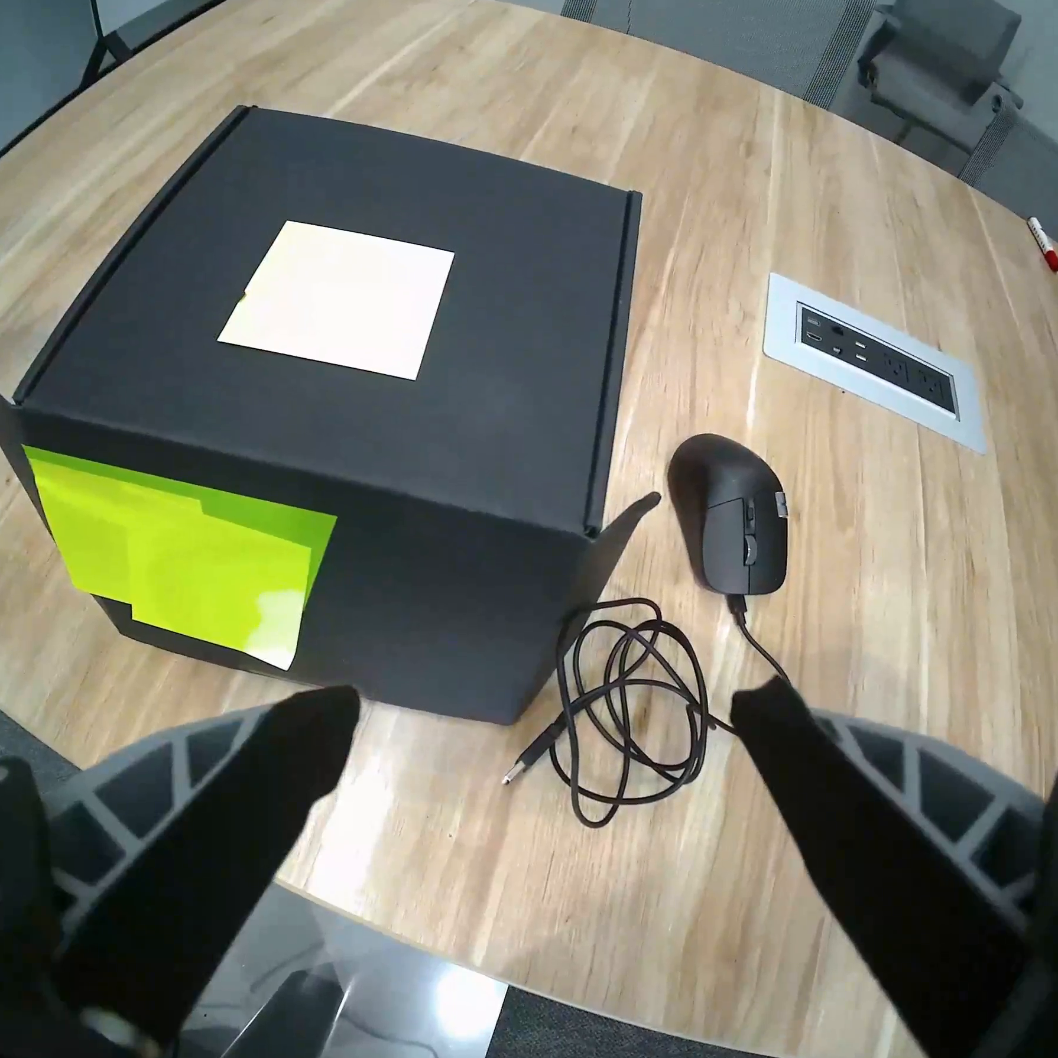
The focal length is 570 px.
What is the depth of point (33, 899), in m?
0.042
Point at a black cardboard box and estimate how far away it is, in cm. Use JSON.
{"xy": [319, 428], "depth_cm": 19.8}
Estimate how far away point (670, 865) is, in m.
0.303
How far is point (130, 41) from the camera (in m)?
1.540
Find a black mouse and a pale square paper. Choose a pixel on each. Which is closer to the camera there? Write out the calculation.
Black mouse: at (729, 518), depth ≈ 36.4 cm
Pale square paper: at (340, 298), depth ≈ 22.4 cm
Compare the depths: 22.4 < 36.4
Closer to the camera: pale square paper
